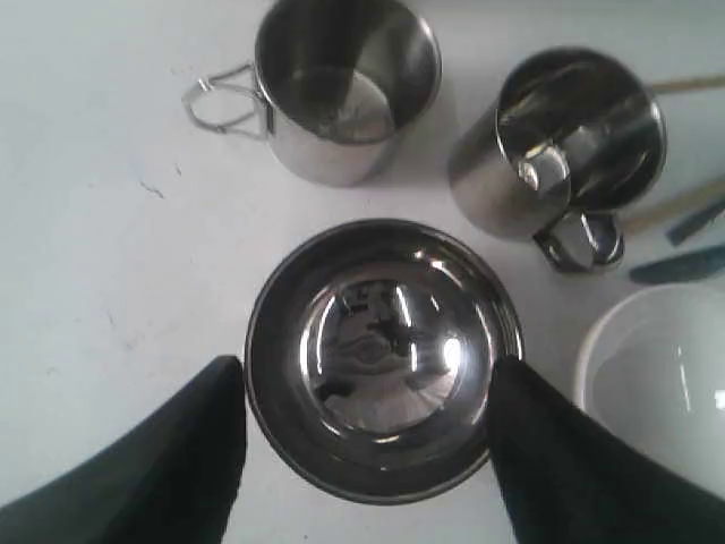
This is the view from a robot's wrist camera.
(1) Question for the scene: gripper goes 50 centimetres ahead in its facing direction — is the steel mug near (346, 70) still beyond it? Reply YES or NO.
Solution: NO
(2) Is 50 centimetres more than the distance from the fingertips to the white bowl near (650, 365)? Reply YES or NO.
Solution: YES
(3) lateral delta fingertips to the steel mug near (346, 70)
Solution: left 1.0 centimetres
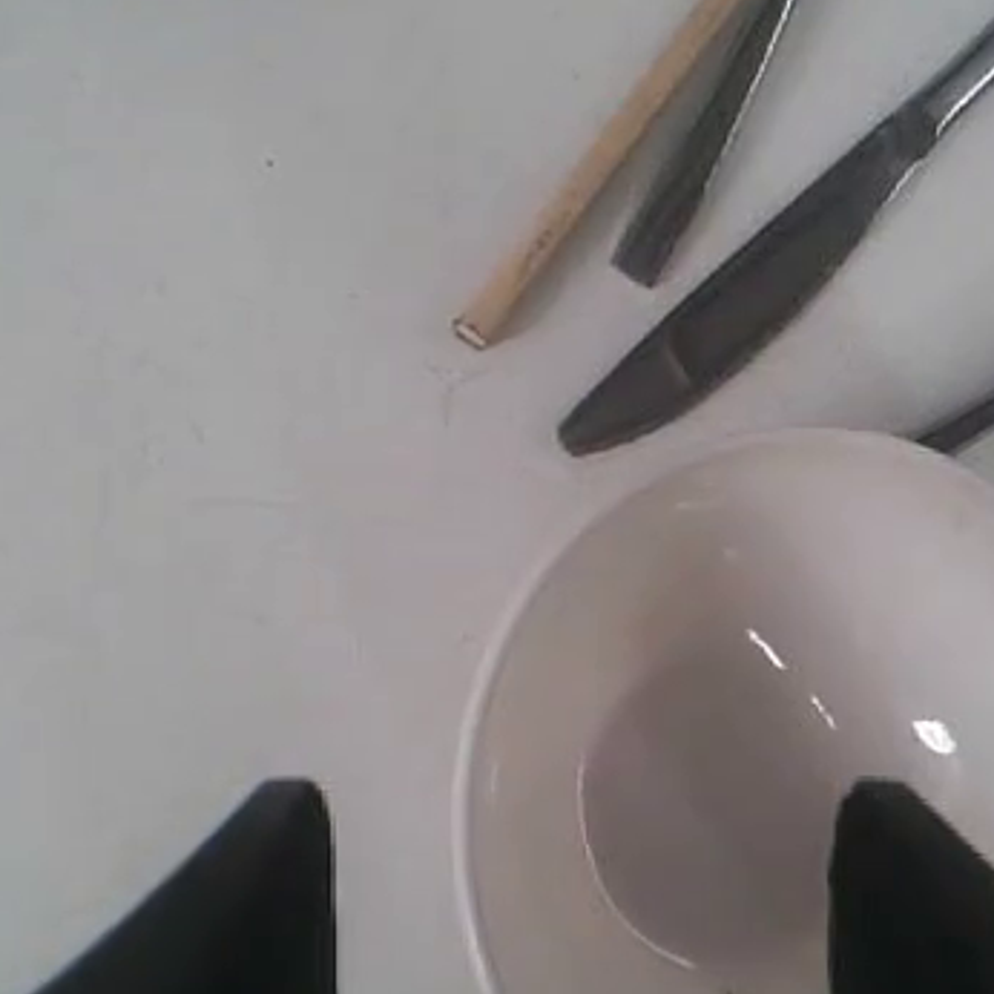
(4) Question for the scene: gripper goes 27 centimetres ahead in its facing direction — is the white bowl near (817, 610) still beyond it? Reply YES or NO.
Solution: NO
(5) lateral delta fingertips to the white bowl near (817, 610)
Solution: right 4.2 centimetres
